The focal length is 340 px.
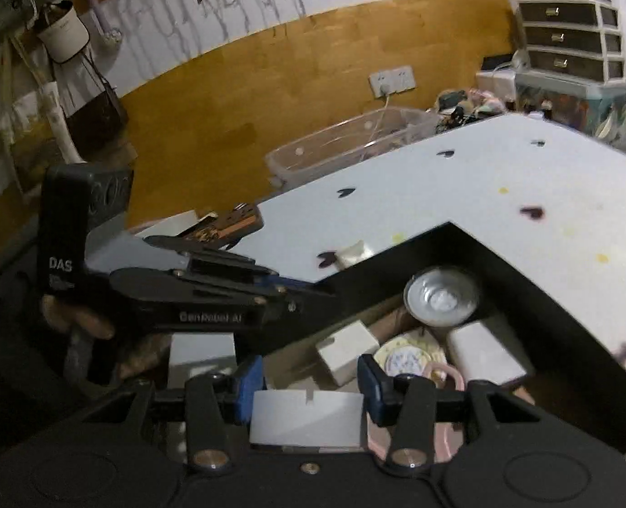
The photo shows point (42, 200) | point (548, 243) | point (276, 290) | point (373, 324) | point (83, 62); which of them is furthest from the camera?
point (83, 62)

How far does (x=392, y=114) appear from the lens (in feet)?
2.780

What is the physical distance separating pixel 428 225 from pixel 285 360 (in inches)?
8.55

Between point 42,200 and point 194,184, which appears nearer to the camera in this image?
point 42,200

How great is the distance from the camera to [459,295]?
0.220 m

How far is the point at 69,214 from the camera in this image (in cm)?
13.4

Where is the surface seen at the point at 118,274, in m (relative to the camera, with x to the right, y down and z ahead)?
(-0.098, 0.009, 0.150)

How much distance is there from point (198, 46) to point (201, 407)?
112.4 centimetres

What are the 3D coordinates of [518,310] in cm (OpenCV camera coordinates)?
(13.0, 3.4, 18.3)

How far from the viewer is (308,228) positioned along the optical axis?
0.438 meters

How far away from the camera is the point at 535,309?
0.164 metres

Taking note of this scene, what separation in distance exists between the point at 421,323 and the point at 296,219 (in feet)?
0.916

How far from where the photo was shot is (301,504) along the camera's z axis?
0.138 feet

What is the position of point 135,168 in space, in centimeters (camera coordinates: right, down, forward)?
(-60.0, -30.0, 100.6)

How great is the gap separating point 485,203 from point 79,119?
3.644 ft

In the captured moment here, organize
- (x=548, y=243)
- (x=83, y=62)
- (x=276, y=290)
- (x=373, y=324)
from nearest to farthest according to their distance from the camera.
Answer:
(x=276, y=290), (x=373, y=324), (x=548, y=243), (x=83, y=62)

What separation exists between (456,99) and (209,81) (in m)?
0.815

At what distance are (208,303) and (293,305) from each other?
65mm

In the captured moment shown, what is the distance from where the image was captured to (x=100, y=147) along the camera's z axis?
0.907m

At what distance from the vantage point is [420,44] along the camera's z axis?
1.015 meters

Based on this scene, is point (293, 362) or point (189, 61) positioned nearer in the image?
point (293, 362)

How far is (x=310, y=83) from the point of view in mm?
1019

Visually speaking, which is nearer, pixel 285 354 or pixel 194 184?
pixel 285 354
